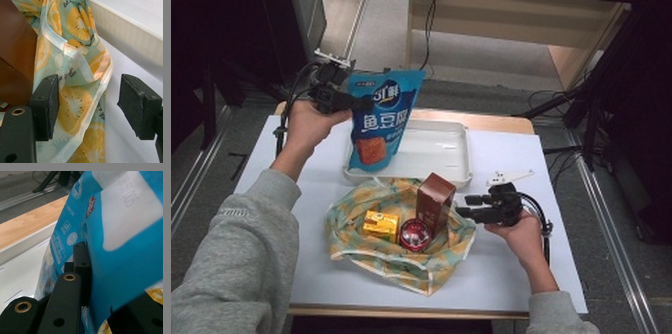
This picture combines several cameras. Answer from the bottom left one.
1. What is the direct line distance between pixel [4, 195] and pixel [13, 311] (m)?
1.462m
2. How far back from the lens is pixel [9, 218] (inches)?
45.0in
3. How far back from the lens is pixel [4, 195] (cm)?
125.0cm
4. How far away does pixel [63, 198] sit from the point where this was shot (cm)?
46.3cm
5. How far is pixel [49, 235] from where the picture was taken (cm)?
33.3cm
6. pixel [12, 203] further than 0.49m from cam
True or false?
True
